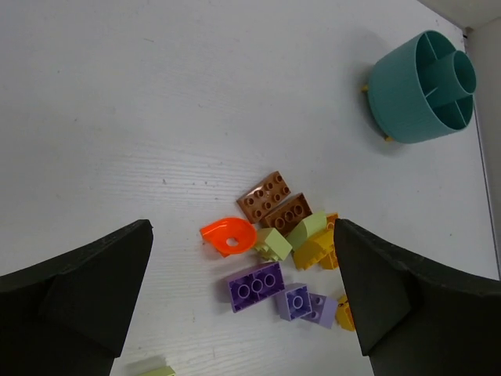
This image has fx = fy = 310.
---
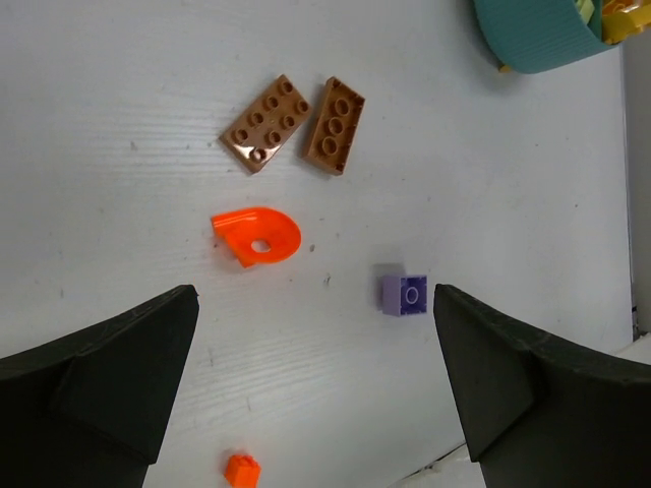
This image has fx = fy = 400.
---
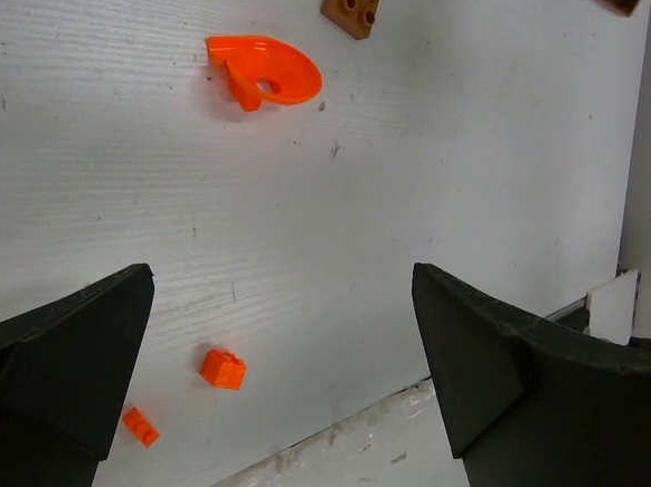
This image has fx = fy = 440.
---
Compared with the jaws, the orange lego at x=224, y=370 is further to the left in the image.
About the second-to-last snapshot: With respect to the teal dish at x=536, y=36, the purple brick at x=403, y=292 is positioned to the left in the frame.
